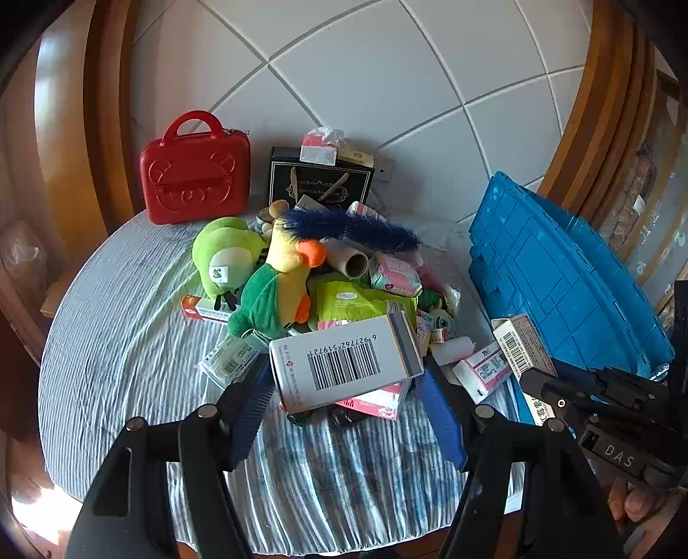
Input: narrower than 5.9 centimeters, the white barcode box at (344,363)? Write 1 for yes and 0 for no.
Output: 1
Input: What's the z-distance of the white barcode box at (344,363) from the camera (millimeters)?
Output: The depth is 101 millimeters.
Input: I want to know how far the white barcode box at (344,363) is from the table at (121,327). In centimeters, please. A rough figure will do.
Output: About 52 centimeters, straight-line.
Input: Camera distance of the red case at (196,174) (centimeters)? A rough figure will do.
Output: Roughly 53 centimeters.
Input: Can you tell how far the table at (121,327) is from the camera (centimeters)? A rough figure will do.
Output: It's 38 centimeters away.
